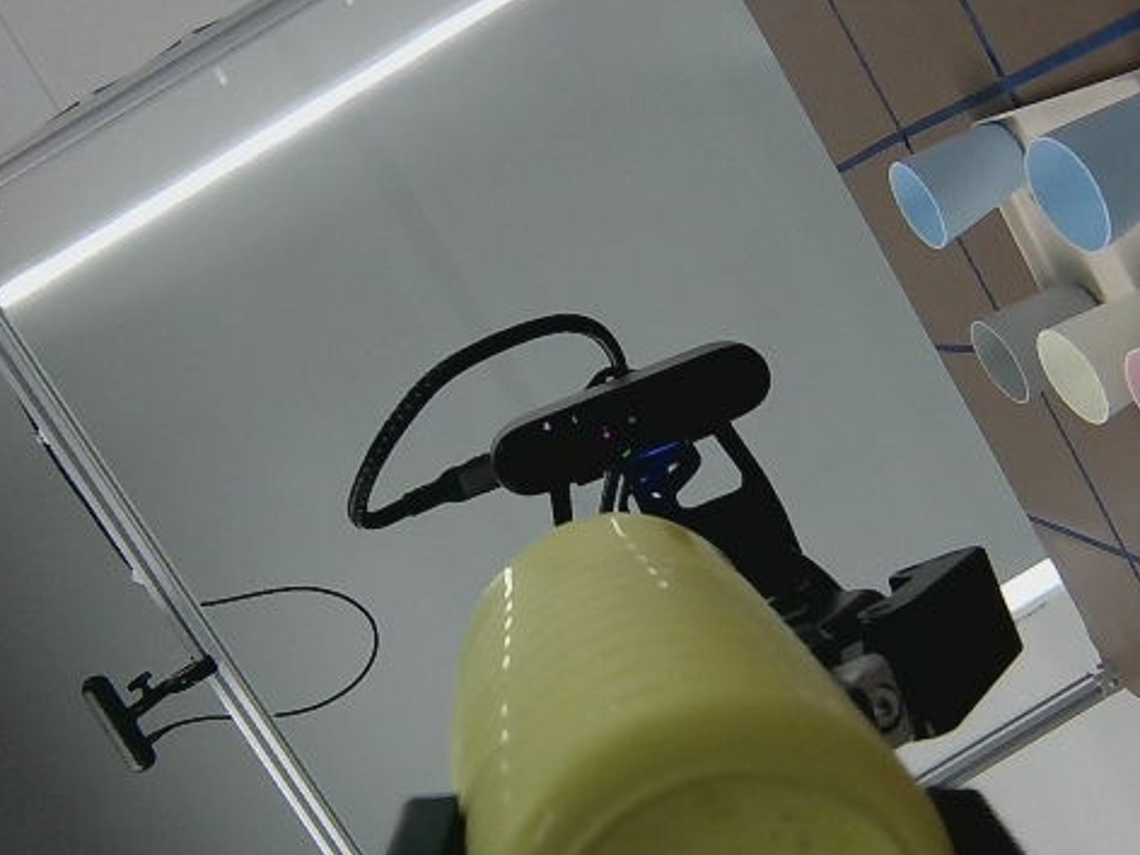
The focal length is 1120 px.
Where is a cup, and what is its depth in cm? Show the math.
Location: (962, 175)
Opposite edges: (944, 143), (978, 217)
Apparent span = √((978 - 944)² + (217 - 143)²) = 81 px
Real span ≈ 6.3 cm
Depth = focal length × real span / apparent span = 1120 × 6.3 / 81 = 87.1 cm
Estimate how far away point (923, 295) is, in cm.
127.0
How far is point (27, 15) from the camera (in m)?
2.23
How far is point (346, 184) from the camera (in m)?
2.29
